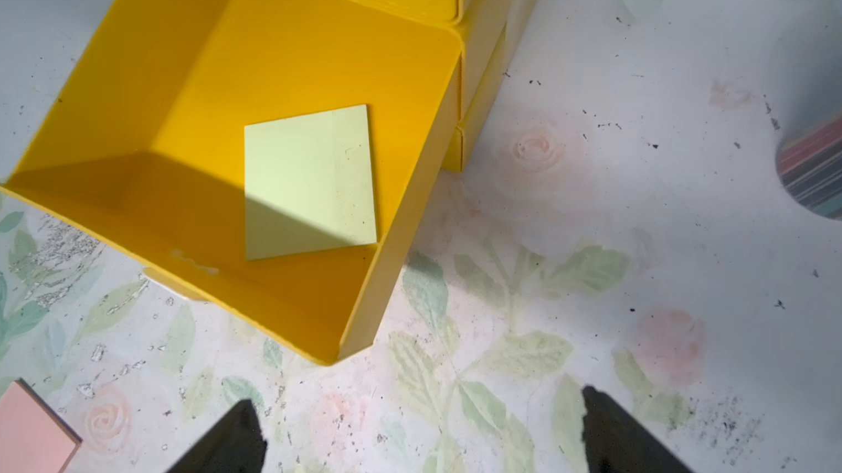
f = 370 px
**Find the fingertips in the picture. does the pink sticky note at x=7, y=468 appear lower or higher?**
In the picture, the pink sticky note at x=7, y=468 appears lower than the fingertips.

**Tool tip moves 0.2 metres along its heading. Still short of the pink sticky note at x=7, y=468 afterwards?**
no

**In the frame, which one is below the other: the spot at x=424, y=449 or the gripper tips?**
In the frame, the spot at x=424, y=449 is below the gripper tips.

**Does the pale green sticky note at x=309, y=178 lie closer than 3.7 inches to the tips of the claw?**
no

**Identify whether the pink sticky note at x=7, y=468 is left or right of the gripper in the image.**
That's left.

